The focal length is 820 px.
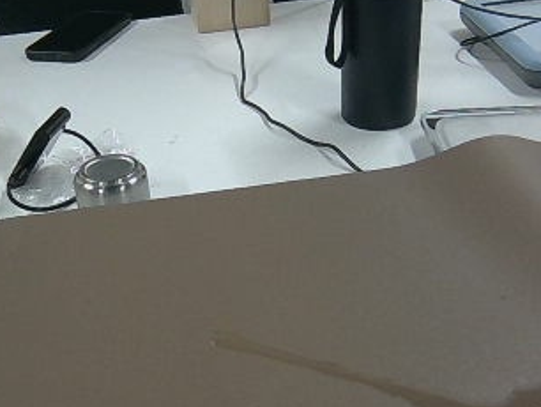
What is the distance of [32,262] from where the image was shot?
42.2 centimetres

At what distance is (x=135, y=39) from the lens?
41.12 inches

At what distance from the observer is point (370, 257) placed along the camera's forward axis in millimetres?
415

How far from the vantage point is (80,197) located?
0.611m

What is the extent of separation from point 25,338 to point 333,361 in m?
0.140

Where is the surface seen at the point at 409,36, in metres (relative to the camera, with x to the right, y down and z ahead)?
(0.122, -0.148, 0.747)

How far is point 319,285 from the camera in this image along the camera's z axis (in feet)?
1.298

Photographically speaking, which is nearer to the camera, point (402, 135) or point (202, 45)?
point (402, 135)

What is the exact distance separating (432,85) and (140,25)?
42.4 cm

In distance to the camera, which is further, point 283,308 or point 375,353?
point 283,308

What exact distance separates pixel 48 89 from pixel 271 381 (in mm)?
655

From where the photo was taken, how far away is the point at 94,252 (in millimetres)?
428

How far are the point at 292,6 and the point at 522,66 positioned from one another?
0.381 meters

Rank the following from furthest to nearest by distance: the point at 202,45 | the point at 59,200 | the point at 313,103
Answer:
the point at 202,45 > the point at 313,103 > the point at 59,200

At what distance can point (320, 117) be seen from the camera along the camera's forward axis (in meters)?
0.812

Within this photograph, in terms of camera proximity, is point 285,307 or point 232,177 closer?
point 285,307

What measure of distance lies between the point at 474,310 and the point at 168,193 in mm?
369

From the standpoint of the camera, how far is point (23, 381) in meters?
0.343

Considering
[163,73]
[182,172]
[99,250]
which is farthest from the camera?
[163,73]

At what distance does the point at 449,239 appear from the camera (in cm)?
42.6

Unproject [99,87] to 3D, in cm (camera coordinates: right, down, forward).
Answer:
(-19.0, -12.9, 90.9)

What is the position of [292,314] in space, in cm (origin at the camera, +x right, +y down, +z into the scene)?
(1.0, 5.1, 37.7)

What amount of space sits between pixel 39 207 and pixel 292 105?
29.3cm
